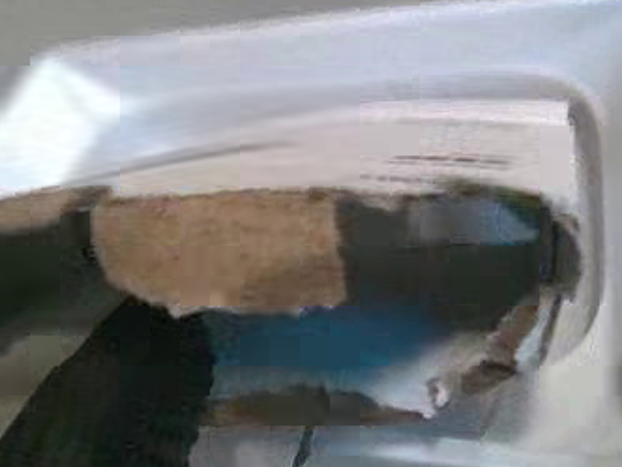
- Report the depth value at pixel 240,409.
- roughly 9.5 cm
- Report the depth value at pixel 147,244.
- roughly 6.5 cm
- Report the depth value at pixel 313,36.
- roughly 16.1 cm
- Report the depth value at pixel 238,404.
- roughly 9.4 cm
- Report the depth value at pixel 270,259.
- roughly 6.3 cm
- Report the depth value at pixel 311,252.
- roughly 6.3 cm
